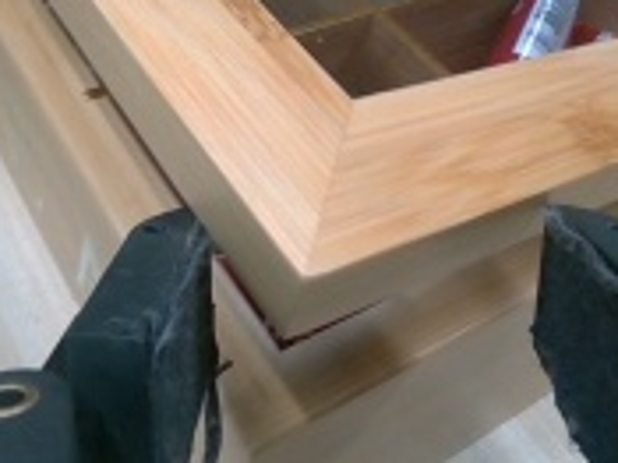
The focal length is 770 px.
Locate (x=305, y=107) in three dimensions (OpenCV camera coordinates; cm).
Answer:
(0.0, -1.6, 10.1)

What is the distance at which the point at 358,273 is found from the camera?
0.087 meters

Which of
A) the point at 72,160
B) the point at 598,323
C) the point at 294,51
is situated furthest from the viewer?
the point at 72,160

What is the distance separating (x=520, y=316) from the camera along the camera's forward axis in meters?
0.127

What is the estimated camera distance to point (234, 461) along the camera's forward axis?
10.4cm

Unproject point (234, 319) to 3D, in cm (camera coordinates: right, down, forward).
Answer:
(-1.0, 1.2, 10.2)

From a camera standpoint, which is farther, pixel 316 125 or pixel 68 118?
pixel 68 118

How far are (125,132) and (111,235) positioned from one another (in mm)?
23

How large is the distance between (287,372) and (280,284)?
1.7 cm

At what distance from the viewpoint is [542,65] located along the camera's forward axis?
0.130 m

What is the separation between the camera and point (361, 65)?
7.37 inches

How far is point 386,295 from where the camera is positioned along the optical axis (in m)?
0.094

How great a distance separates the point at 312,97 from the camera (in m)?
0.104

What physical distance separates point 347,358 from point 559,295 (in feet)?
0.094

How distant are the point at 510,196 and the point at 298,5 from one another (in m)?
0.124

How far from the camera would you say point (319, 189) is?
0.091 m

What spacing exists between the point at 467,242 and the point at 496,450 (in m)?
0.115

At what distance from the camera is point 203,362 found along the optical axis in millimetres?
89

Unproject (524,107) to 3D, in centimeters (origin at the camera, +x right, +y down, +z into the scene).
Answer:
(3.3, -1.9, 11.6)

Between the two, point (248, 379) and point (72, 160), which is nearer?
point (248, 379)

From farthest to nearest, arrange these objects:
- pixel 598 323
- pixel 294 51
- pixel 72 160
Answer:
pixel 72 160 → pixel 294 51 → pixel 598 323

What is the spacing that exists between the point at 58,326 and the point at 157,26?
4.58 inches
